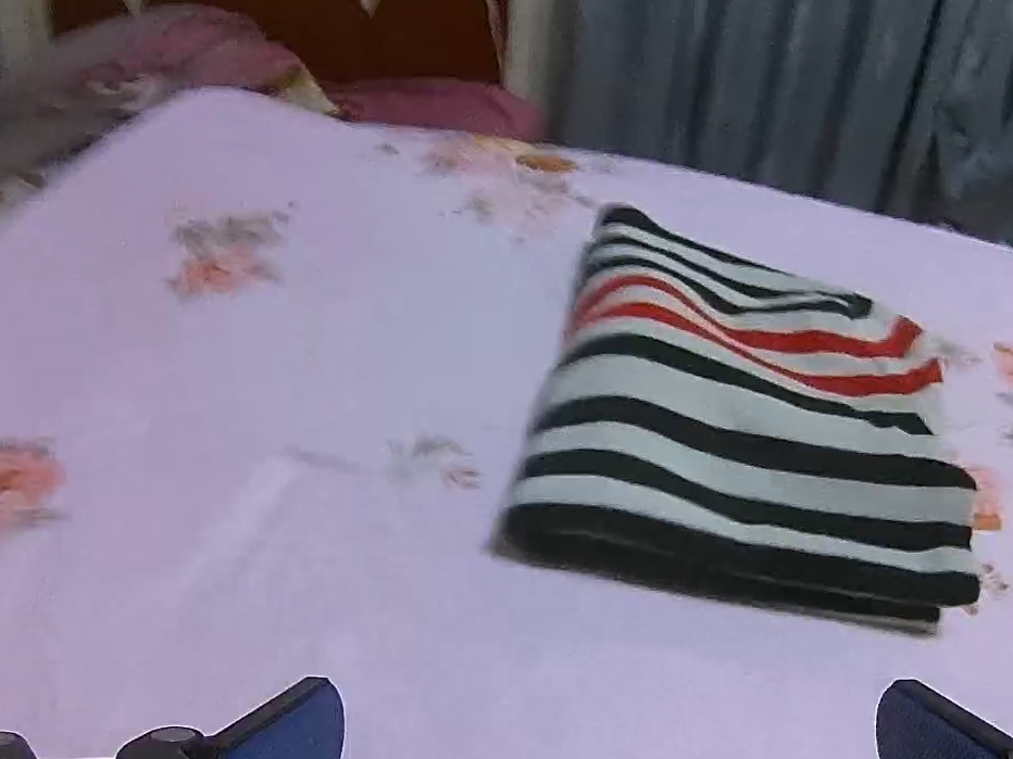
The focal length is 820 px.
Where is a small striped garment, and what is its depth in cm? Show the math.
Pixel: (745, 434)
Endpoints: (548, 374), (973, 508)
Size in pixels = sqrt((973 - 548)**2 + (508 - 374)**2) = 446 px
True size ~ 22.5 cm
Distance = focal length * true size / size in pixels = 820 * 22.5 / 446 = 41.4 cm
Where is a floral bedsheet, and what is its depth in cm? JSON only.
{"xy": [233, 414], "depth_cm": 37.8}
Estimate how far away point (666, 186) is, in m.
0.650
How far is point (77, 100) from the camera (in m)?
1.016
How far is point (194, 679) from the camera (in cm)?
27.3
